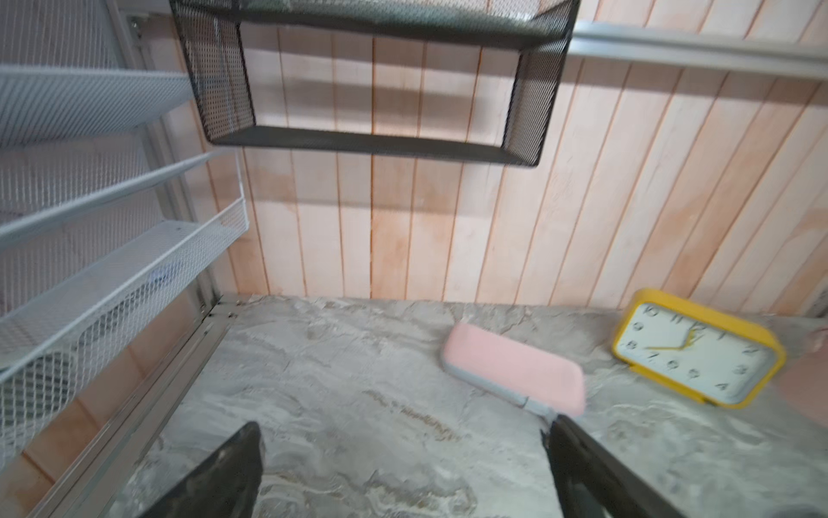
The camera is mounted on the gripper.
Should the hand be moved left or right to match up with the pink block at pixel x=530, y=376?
right
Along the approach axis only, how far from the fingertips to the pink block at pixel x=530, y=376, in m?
0.190 m
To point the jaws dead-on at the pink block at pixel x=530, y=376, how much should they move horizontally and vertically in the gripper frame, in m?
0.147 m to the right, 0.179 m down
